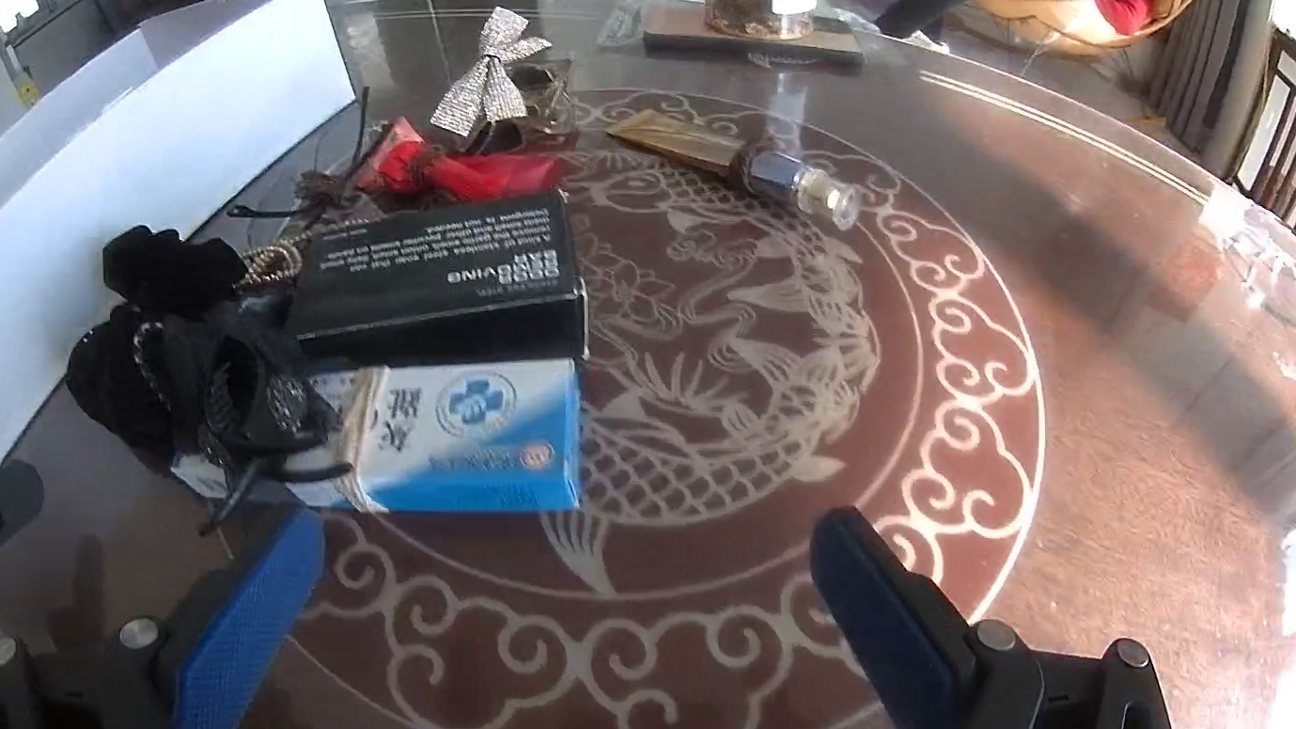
If you covered the half of the photo that does show the part of the black box at <451, 279>, which half would stay visible, right or left?
Right

Hooking the black box at <451, 279> and towing it leftward across the picture would take it which way, toward the centre or away from the centre?
Away from the centre

Moving the gold pouch only sideways to close the gap with the glittery silver bow, does it go right or left?
Left

With the photo rotated by one half turn, is the glittery silver bow to the left or right of the gold pouch?
Right

